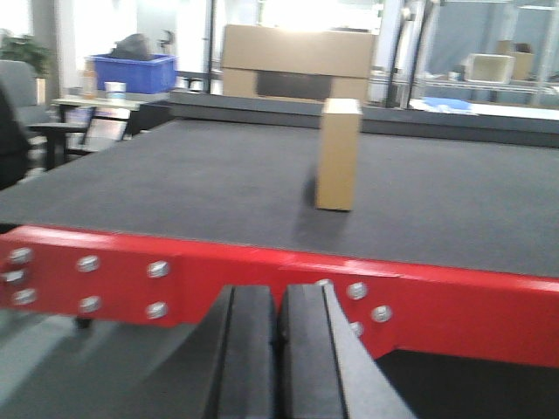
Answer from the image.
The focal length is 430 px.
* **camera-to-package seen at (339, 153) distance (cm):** 55.8
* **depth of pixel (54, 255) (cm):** 46.3
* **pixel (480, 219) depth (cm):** 64.9
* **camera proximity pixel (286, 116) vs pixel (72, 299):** pixel (72, 299)
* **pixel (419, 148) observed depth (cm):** 112.5
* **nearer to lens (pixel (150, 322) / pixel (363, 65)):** pixel (150, 322)
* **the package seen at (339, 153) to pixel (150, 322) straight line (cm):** 30.5
